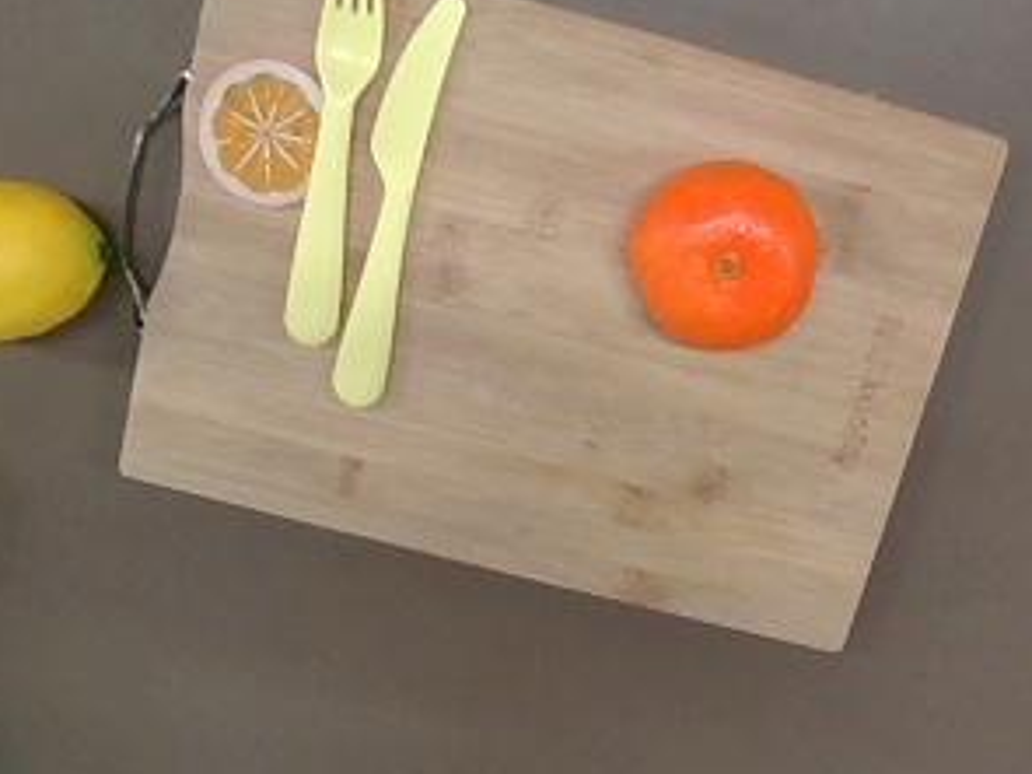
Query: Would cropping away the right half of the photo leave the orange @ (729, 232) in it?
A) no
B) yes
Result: A
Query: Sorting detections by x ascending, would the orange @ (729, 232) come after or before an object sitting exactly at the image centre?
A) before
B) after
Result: B
